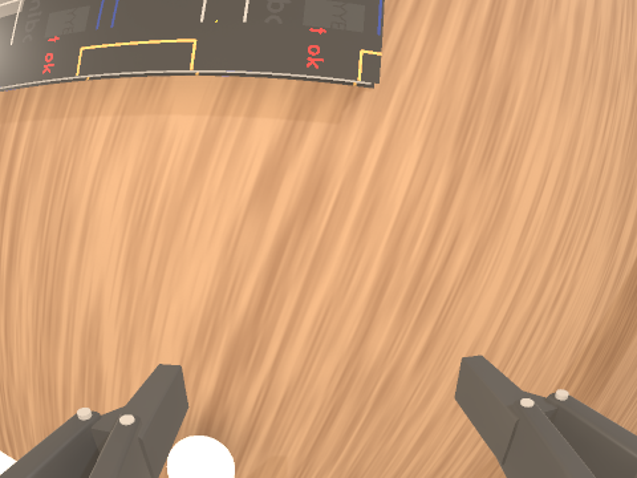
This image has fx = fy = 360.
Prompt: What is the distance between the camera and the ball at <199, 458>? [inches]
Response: 6.3in

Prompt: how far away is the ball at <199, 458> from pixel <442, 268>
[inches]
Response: 6.4in

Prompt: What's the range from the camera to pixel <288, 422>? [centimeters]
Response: 19.1cm

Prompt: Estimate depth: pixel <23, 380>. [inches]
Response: 6.8in

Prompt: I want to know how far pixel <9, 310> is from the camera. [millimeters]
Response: 163mm

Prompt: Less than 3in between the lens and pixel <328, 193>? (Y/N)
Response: N

